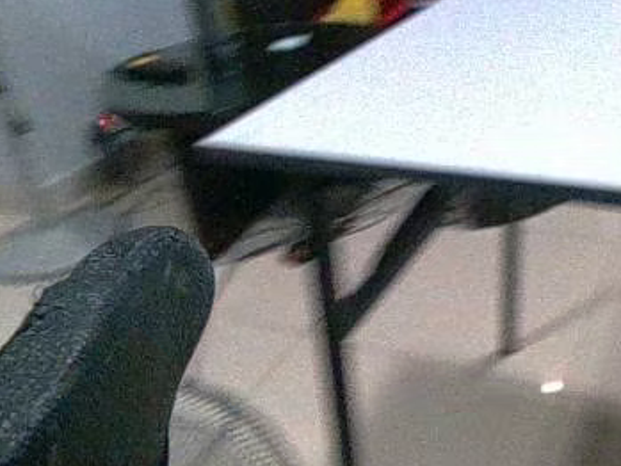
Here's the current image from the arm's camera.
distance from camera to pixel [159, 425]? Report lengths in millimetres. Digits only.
84
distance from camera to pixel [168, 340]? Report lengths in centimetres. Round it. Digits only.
9
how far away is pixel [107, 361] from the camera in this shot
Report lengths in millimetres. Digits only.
71
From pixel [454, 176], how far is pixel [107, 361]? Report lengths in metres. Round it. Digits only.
0.44
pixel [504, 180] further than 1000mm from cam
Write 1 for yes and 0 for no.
0
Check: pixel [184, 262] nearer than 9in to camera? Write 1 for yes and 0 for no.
1
